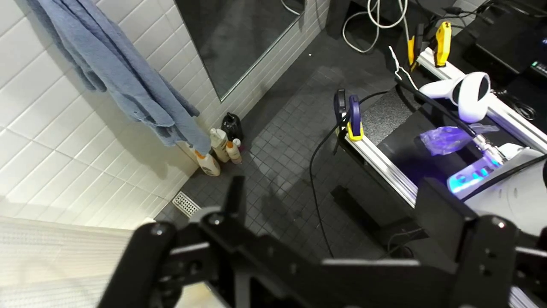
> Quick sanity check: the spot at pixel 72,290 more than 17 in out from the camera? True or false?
True.
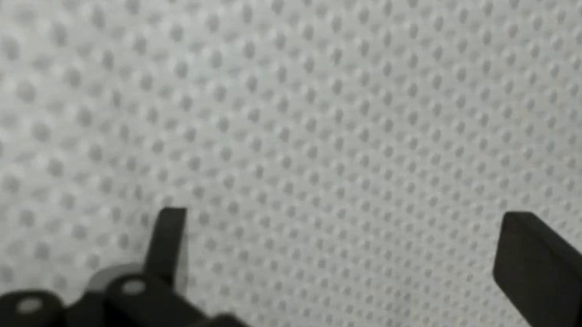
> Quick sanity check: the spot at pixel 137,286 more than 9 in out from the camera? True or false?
False.
